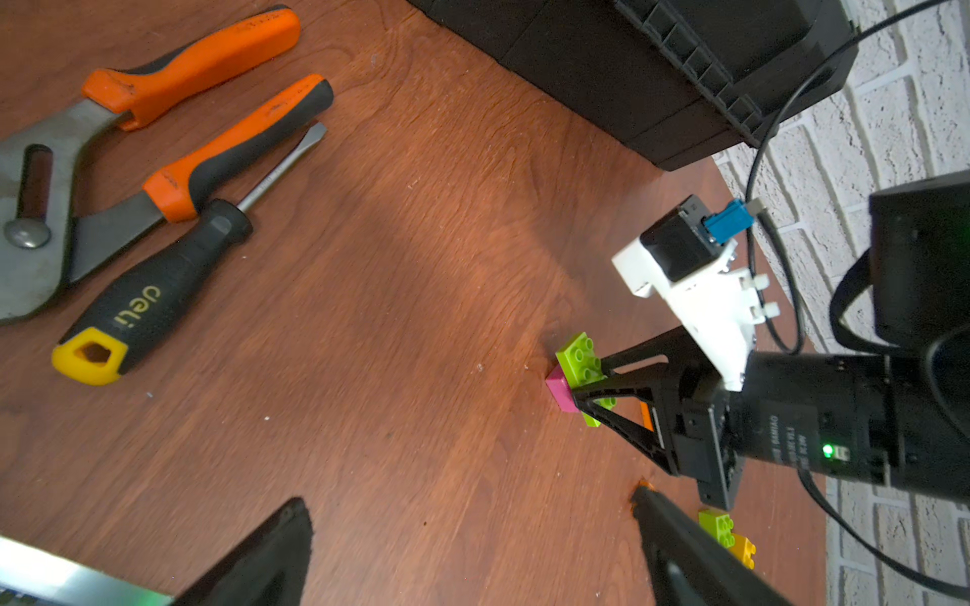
Suppose someone mistakenly exchanged the positions of the black screwdriver at pixel (139, 308) and the lime-green brick at pixel (581, 364). Would the black screwdriver at pixel (139, 308) end up on the left or right of the lime-green brick at pixel (581, 364) from this camera's view?
A: left
B: right
Answer:
B: right
Would a leftward swipe starting at the lime-green brick at pixel (581, 364), as seen by the camera, head toward the black screwdriver at pixel (139, 308)?
A: no
B: yes
Answer:
B: yes
Does dragging the black plastic toolbox at pixel (682, 74) rightward take it away from the middle of the image?
A: no
B: yes
Answer:
B: yes
